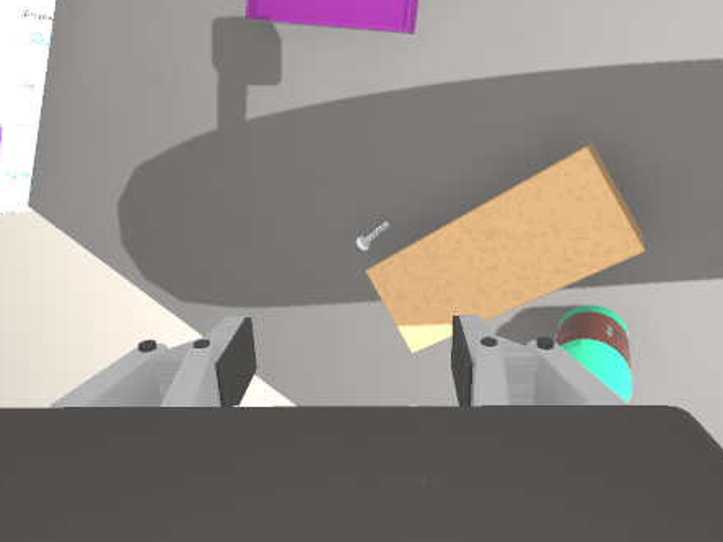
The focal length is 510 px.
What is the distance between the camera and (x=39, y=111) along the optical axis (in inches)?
22.93

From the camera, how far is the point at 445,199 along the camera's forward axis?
1.310ft

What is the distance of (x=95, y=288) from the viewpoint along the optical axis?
170.9cm

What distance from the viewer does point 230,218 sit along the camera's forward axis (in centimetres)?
49.8

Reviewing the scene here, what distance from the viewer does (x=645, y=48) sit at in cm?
31.7

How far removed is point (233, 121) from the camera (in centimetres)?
46.7

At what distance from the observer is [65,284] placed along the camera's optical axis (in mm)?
1769

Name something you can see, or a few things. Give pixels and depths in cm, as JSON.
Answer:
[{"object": "box", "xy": [510, 249], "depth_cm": 32.3}, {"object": "bolt", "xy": [368, 238], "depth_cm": 42.8}, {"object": "bottle", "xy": [598, 345], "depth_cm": 30.4}]

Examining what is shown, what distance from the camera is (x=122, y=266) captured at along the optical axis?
58.2 cm

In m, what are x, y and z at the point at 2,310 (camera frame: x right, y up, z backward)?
(-1.337, -0.144, -1.975)

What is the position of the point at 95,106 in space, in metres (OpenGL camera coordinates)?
(-0.272, 0.169, -0.538)
